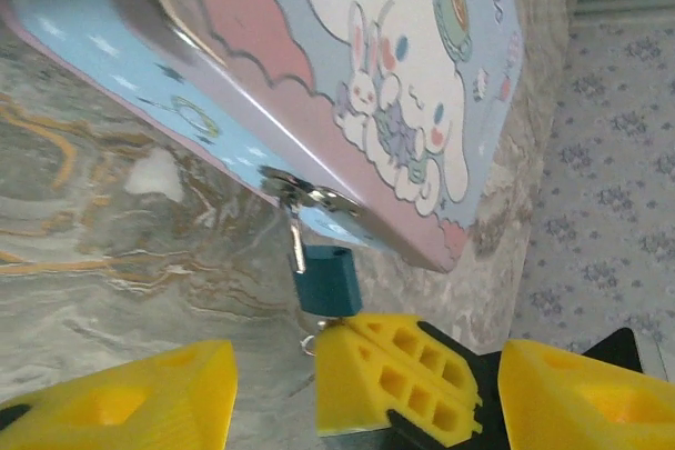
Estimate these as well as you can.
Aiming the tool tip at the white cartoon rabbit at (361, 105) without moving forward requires 0 mm left and 43 mm up.
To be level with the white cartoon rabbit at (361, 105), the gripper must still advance 49 mm.
